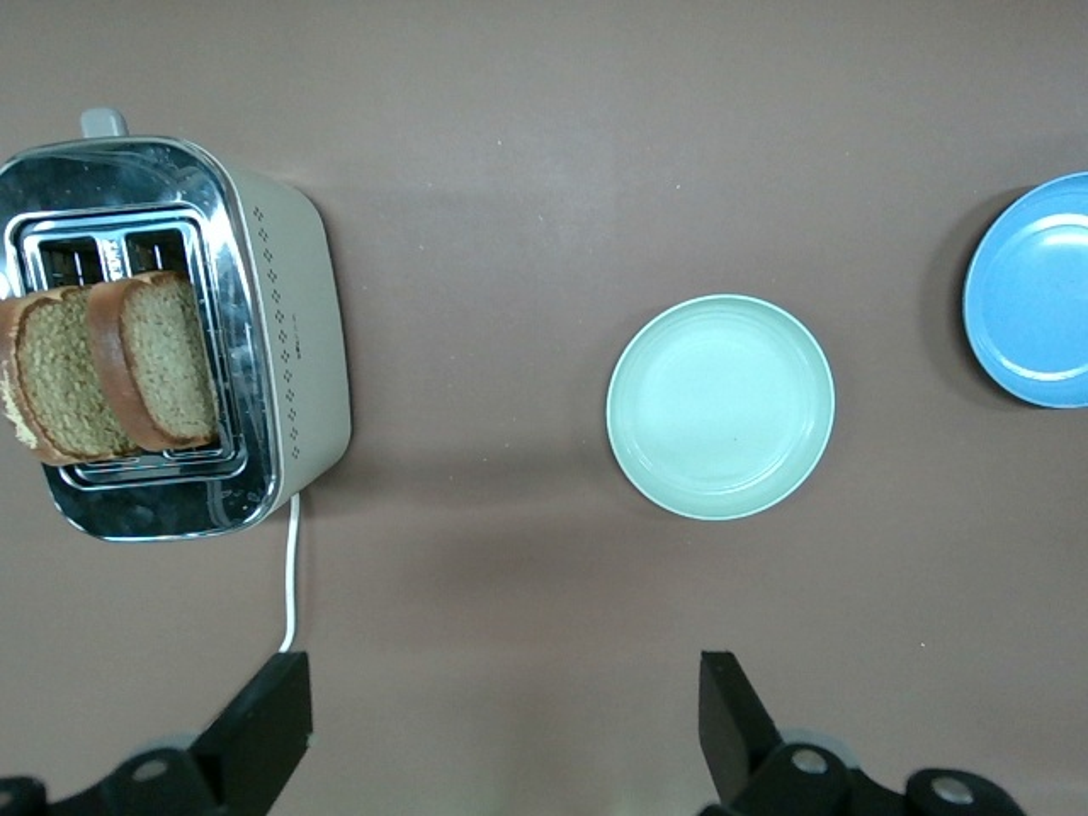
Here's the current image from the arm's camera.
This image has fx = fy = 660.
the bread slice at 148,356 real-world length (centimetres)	9.9
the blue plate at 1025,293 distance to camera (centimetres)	56.8
